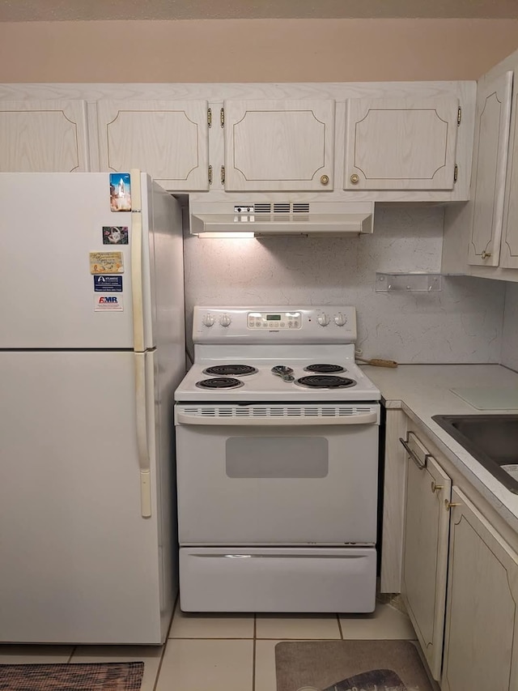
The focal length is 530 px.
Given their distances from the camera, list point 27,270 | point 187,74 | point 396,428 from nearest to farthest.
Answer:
1. point 27,270
2. point 396,428
3. point 187,74

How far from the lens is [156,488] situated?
188 centimetres

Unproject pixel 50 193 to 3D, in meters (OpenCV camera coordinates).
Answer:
(-0.67, -0.49, 1.71)

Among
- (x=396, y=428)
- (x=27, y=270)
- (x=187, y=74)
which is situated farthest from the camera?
(x=187, y=74)

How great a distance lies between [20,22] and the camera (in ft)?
7.99

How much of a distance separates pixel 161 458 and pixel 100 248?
781mm

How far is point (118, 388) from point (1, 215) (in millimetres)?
674

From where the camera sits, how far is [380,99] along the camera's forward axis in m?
2.17

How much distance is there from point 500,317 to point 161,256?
5.64ft

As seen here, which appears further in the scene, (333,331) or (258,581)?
(333,331)

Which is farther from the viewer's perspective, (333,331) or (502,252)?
(333,331)

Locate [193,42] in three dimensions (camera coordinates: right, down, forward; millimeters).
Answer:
(-303, -1390, 2441)

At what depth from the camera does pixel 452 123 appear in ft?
7.13

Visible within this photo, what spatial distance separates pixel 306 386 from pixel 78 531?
3.23 ft

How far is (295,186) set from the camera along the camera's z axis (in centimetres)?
223

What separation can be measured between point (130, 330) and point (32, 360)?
35cm

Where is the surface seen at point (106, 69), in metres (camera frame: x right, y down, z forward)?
(-0.71, -1.28, 2.46)

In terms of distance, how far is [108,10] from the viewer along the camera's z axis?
7.66ft

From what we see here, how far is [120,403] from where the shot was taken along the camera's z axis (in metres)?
1.81

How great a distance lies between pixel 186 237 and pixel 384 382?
1.17 m

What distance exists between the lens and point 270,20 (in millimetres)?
2430

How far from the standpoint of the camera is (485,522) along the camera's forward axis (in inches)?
51.0

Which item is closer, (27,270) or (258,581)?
(27,270)
